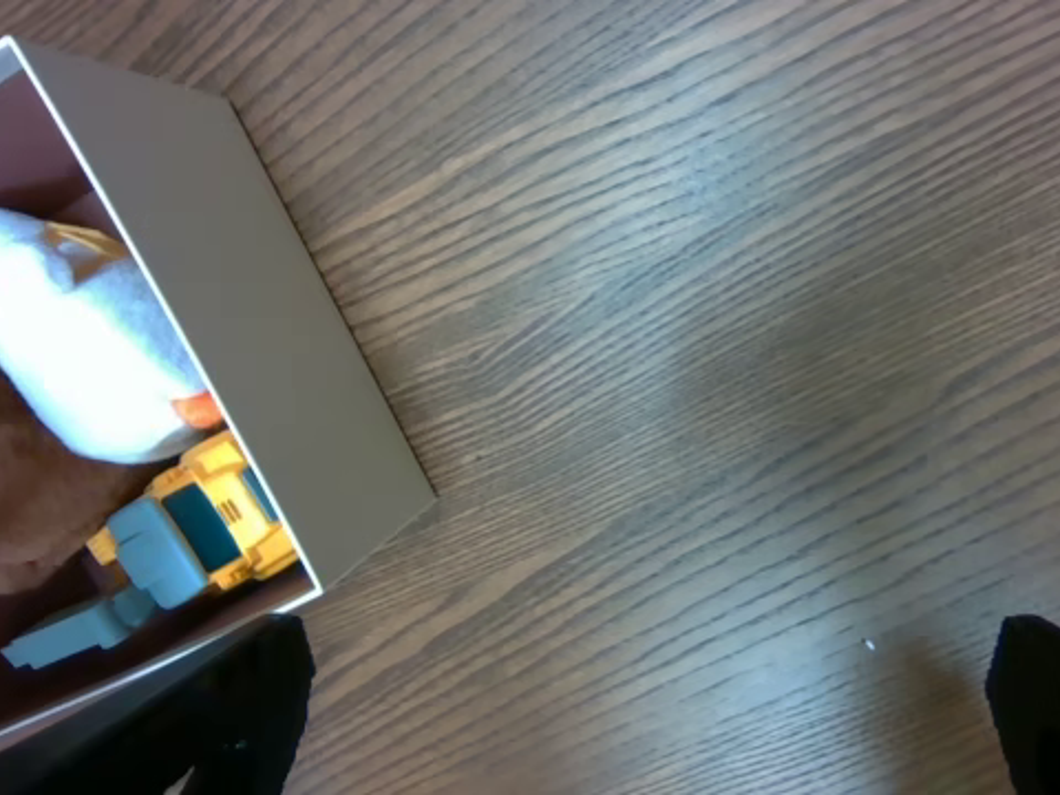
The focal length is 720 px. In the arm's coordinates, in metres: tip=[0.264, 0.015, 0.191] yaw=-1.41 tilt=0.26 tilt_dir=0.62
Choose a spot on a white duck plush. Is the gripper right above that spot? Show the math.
White duck plush: pixel (49, 290)
Going straight down, the gripper lands at: (698, 383)
Error right in the image ≈ -0.227 m
Error up in the image ≈ 0.039 m
Image right, in the arm's axes = (cos(yaw), sin(yaw)) = (cos(-1.41), sin(-1.41)) = (0.160, -0.987)
Image up, in the arm's axes = (-sin(yaw), cos(yaw)) = (0.987, 0.160)
Move = error right · image right + error up · image up = -0.227 · (0.160, -0.987) + 0.039 · (0.987, 0.160) = (0.002, 0.230) m
New position = tip + move = (0.264, 0.015) + (0.002, 0.230) = (0.266, 0.245) m
Length of the move = √(0.002² + 0.230²) = 0.230 m
Lined up (within 0.02 m)? 0.230 ≥ 0.02, so no
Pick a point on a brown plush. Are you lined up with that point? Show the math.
Brown plush: pixel (29, 495)
Going straight down, the gripper lands at: (698, 383)
Error right in the image ≈ -0.247 m
Error up in the image ≈ -0.038 m
Image right, in the arm's axes = (cos(yaw), sin(yaw)) = (cos(-1.41), sin(-1.41)) = (0.160, -0.987)
Image up, in the arm's axes = (-sin(yaw), cos(yaw)) = (0.987, 0.160)
Move = error right · image right + error up · image up = -0.247 · (0.160, -0.987) + (-0.038) · (0.987, 0.160) = (-0.077, 0.238) m
New position = tip + move = (0.264, 0.015) + (-0.077, 0.238) = (0.187, 0.253) m
Length of the move = √((-0.077)² + 0.238²) = 0.250 m
Lined up (within 0.02 m)? 0.250 ≥ 0.02, so no
